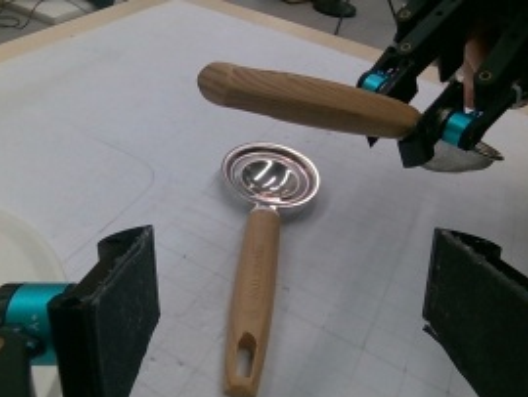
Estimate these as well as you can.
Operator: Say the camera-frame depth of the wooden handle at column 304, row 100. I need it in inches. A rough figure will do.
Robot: approximately 6 in
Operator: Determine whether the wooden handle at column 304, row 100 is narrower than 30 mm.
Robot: yes
